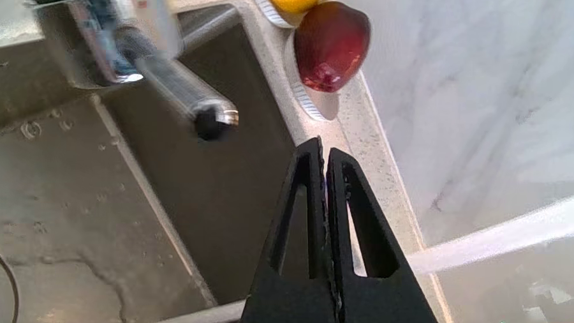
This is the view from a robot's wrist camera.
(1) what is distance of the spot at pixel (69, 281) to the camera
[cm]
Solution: 40.8
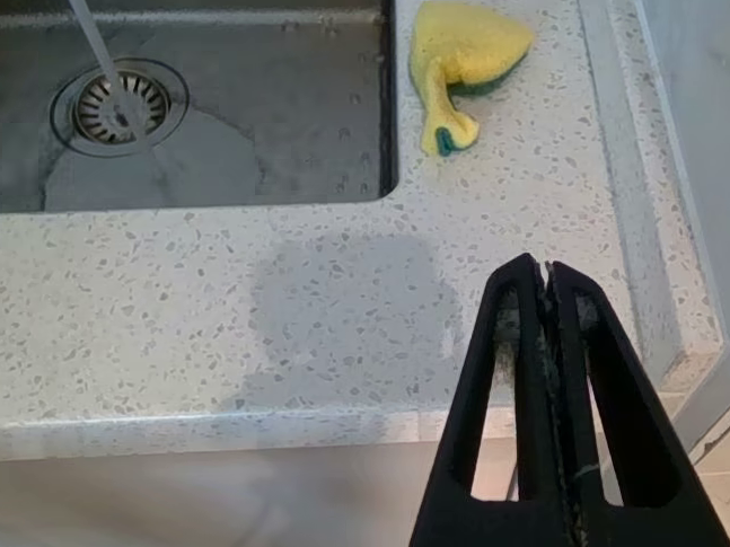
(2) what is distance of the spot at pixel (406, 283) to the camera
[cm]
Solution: 32.3
